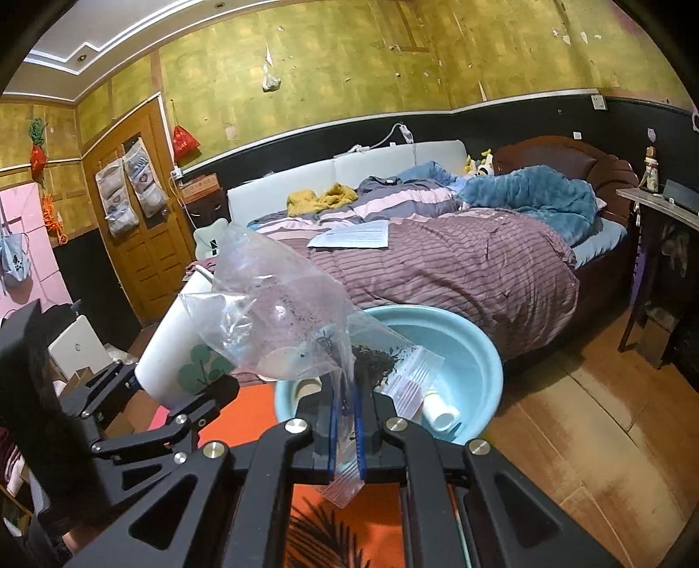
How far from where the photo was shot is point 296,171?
76.63 inches

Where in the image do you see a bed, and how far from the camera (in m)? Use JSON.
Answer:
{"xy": [459, 261], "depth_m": 0.672}

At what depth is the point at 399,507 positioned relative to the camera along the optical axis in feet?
0.76

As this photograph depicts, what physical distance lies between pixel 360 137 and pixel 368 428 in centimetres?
242.4

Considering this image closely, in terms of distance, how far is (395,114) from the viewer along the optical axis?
76.44 inches

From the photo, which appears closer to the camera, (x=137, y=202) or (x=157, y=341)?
(x=157, y=341)

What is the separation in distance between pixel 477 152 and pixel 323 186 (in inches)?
56.89

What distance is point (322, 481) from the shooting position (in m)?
0.07

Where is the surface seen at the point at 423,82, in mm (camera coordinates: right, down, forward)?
(753, -2101, 1827)

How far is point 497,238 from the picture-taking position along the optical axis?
2.349 ft

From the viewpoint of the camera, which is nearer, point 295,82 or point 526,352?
point 526,352

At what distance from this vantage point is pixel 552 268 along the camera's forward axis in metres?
0.67

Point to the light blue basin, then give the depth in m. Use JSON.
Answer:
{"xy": [475, 349], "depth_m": 0.309}

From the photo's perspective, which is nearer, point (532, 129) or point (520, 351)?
point (520, 351)

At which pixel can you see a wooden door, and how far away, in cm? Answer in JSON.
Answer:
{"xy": [144, 209], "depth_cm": 180.1}

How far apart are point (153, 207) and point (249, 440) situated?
2319mm

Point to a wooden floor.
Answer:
(581, 419)

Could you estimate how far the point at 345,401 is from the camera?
0.10 meters

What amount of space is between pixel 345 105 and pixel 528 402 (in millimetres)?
2421

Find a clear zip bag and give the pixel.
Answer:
[288,323]

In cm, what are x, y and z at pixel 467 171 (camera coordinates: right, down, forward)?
(111.9, -120.2, 205.5)

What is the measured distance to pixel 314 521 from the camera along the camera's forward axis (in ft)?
0.77
